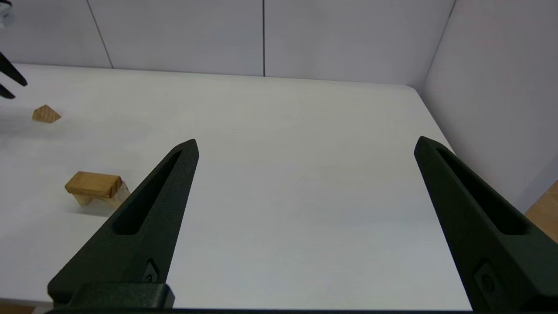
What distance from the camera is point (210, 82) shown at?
691 millimetres

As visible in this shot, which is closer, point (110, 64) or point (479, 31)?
point (479, 31)

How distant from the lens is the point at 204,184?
42.0 cm

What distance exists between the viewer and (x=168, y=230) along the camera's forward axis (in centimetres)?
9.0

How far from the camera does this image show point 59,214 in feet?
1.22

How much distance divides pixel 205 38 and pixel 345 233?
0.55m

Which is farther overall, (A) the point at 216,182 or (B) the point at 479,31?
(B) the point at 479,31

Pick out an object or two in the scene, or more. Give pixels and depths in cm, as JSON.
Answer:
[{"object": "wedge", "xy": [45, 114], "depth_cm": 54.0}, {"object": "pale arched building block", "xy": [119, 194], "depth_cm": 37.0}]

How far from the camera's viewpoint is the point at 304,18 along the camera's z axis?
61.2 centimetres

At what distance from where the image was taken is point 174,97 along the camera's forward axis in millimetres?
628

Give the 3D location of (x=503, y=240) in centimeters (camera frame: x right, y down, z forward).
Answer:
(5.9, 2.1, 7.3)

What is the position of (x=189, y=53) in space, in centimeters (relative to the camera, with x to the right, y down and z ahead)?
(-21.9, -25.6, 68.3)

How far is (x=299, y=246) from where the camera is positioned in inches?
13.40

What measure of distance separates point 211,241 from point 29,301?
0.609 feet

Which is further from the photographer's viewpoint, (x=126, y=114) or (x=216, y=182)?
(x=126, y=114)

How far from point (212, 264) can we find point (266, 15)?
1.733 ft

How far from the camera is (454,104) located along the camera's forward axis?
548 mm

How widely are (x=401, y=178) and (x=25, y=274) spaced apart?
495 mm
